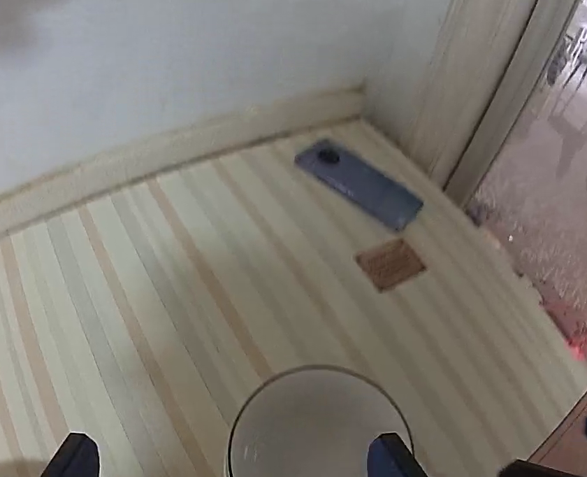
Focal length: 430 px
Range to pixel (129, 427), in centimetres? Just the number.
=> 30
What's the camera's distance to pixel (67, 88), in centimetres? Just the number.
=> 34
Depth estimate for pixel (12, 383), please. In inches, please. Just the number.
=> 12
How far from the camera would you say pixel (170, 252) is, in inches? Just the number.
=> 16
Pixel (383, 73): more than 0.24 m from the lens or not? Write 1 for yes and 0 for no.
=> 1
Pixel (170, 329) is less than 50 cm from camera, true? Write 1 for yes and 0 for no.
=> 1
